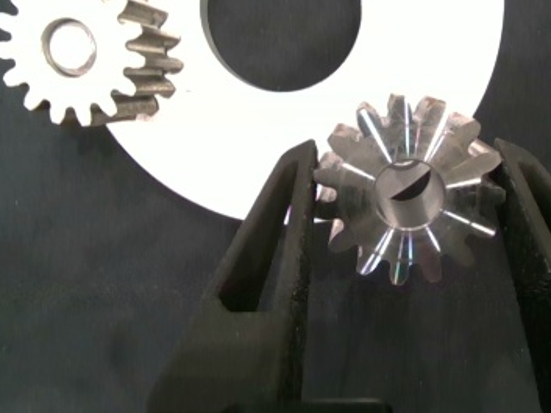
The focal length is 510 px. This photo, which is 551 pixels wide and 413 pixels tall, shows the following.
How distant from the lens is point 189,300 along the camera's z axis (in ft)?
0.64

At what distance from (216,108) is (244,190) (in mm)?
28

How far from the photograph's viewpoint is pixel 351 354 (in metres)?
0.19

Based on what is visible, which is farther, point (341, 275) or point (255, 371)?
point (341, 275)

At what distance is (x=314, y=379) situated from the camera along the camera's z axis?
0.19 metres

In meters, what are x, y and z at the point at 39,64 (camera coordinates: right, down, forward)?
(-0.062, -0.039, 0.146)

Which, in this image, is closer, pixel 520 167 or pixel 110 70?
pixel 520 167

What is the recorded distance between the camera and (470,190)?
0.10m

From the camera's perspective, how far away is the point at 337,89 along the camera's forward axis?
159mm

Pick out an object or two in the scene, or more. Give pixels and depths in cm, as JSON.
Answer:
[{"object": "silver gear", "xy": [400, 200], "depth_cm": 10.4}]

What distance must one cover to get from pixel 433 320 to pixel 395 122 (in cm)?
10.3

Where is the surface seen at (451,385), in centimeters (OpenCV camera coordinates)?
(6.5, 6.7, 18.3)

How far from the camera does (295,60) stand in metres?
0.17

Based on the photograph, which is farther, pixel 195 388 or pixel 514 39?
pixel 514 39

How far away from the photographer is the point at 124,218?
193 mm

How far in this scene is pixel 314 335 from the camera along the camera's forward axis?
189mm

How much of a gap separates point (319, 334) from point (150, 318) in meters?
0.06

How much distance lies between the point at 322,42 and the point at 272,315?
0.11 metres
